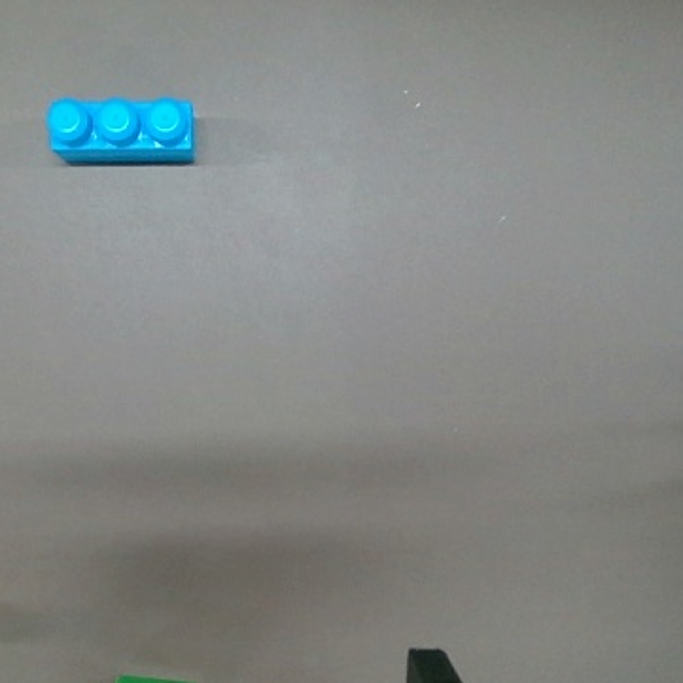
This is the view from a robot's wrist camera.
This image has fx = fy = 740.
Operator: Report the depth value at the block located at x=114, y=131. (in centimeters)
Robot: about 47.0 cm
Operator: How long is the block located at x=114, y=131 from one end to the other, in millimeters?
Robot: about 93 mm
